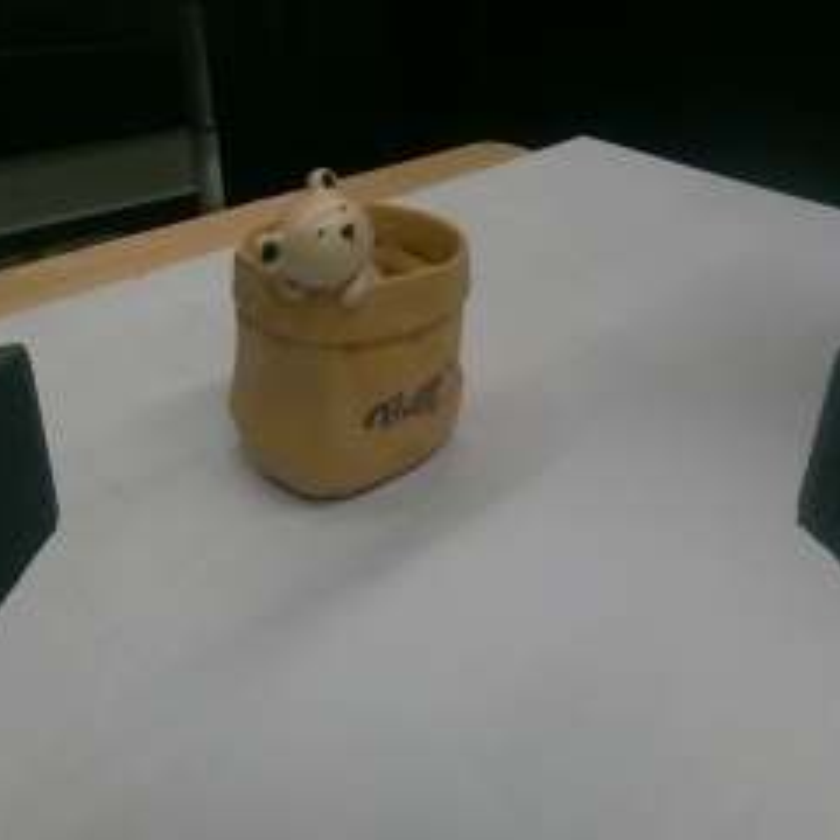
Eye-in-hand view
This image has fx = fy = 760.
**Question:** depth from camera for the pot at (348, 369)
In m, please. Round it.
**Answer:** It's about 0.23 m away.

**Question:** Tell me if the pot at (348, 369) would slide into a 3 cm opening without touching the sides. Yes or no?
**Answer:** no

